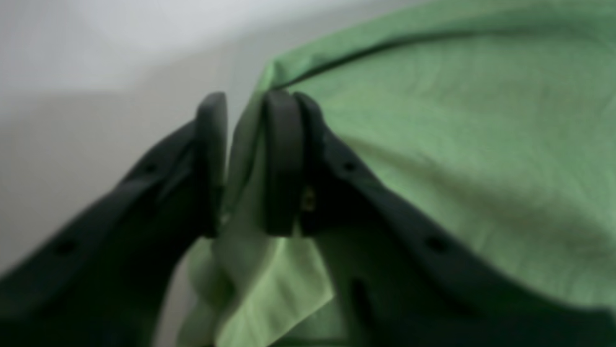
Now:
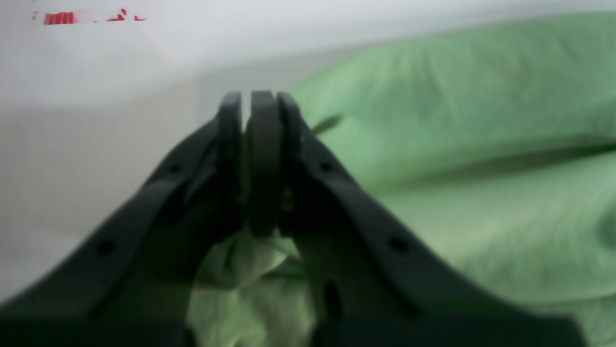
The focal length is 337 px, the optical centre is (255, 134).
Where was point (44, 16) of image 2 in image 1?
out of view
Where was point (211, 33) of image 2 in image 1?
out of view
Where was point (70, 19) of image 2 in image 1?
out of view
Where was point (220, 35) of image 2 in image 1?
out of view
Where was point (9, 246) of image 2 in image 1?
out of view
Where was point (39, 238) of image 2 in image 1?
[2, 208]
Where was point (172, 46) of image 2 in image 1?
out of view
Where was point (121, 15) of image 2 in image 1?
out of view
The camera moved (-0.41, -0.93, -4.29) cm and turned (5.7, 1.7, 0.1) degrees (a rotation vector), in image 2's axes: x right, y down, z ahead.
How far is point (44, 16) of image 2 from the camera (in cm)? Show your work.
In image 1: out of view, so can't triangulate
Estimated depth ≈ 23.1 cm
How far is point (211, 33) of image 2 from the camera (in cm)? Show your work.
In image 1: out of view, so can't triangulate
Estimated depth ≈ 21.5 cm
